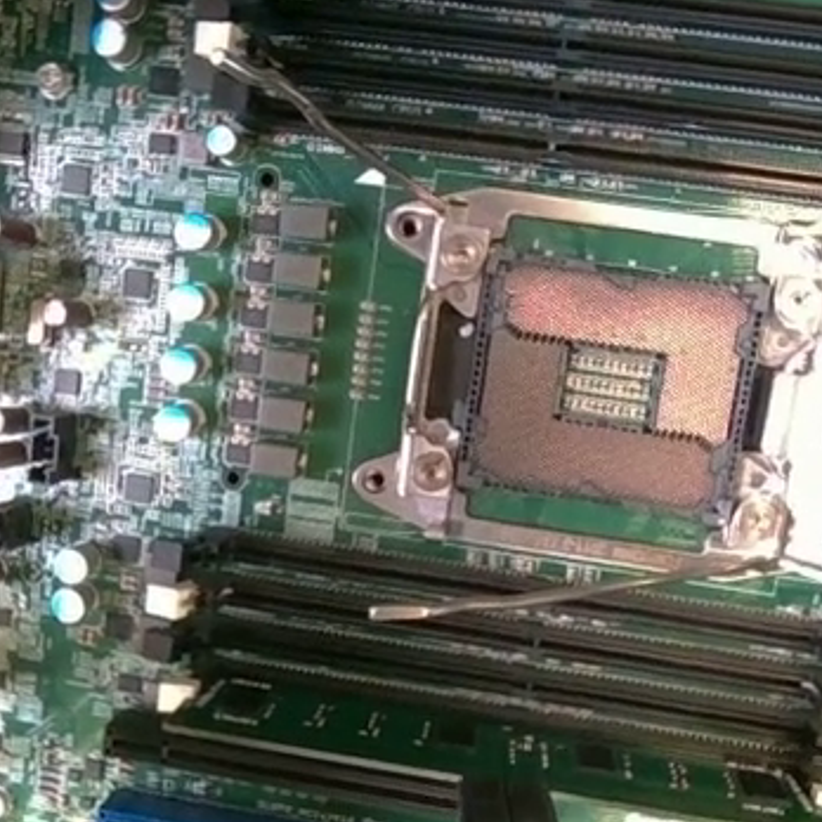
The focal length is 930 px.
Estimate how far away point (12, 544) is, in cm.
21.0
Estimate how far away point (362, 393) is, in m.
0.206
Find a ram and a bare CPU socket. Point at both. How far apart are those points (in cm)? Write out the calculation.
Ram: pixel (334, 716), depth ≈ 19.8 cm
Bare CPU socket: pixel (603, 376), depth ≈ 20.1 cm
Difference in the image plane ≈ 9.3 cm
Depth difference = 20.1 - 19.8 = 0.3 cm
Total distance = √(difference in the image plane² + depth difference²) = √(9.3² + 0.3²) = 9.3 cm
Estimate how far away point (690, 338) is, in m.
0.197
